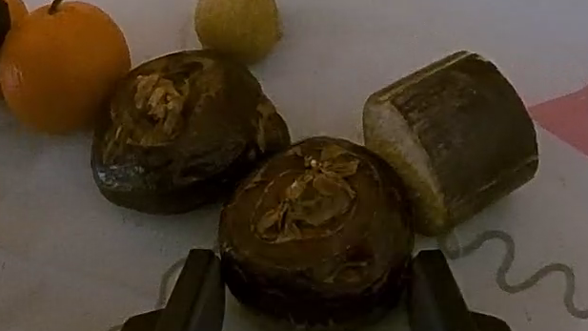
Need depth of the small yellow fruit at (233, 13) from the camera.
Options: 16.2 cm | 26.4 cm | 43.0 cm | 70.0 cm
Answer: 16.2 cm
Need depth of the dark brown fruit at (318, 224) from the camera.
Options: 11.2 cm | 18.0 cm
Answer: 11.2 cm
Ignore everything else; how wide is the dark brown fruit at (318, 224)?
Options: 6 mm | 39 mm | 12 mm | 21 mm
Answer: 39 mm
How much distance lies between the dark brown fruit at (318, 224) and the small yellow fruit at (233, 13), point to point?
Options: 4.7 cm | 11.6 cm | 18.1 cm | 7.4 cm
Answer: 7.4 cm
